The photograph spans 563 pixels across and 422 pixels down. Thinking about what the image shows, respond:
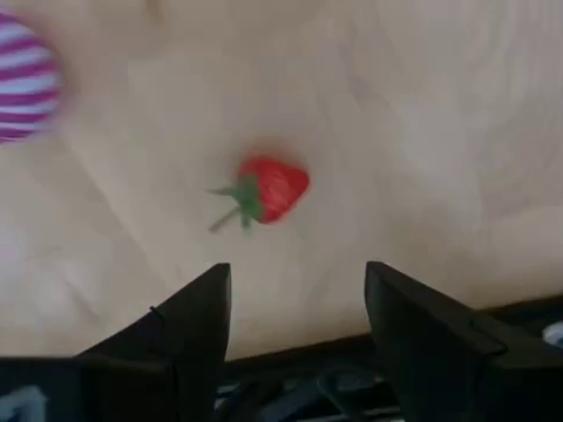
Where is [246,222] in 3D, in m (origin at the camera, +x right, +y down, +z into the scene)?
(-0.020, 0.006, 0.215)

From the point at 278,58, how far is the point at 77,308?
215mm

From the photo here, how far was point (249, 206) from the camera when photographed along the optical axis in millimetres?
180

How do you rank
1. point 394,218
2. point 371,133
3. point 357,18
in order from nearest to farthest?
point 357,18
point 371,133
point 394,218

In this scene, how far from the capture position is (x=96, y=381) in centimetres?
3.5

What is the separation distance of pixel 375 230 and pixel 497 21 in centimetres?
11.2

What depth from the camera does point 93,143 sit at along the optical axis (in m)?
0.191

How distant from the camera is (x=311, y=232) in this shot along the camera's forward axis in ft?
0.721

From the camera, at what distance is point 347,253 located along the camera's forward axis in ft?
0.748

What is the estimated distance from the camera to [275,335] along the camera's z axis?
10.53 inches

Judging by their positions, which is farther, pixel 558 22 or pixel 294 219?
pixel 294 219

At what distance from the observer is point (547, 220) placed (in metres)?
0.214

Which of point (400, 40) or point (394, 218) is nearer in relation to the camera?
point (400, 40)

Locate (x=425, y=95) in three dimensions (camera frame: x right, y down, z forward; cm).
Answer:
(6.6, -5.3, 17.8)

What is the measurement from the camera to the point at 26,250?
0.229m

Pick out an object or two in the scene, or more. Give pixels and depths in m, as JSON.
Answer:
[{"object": "red strawberry", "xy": [271, 190], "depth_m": 0.175}]

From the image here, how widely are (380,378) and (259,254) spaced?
135mm

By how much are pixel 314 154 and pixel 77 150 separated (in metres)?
0.124
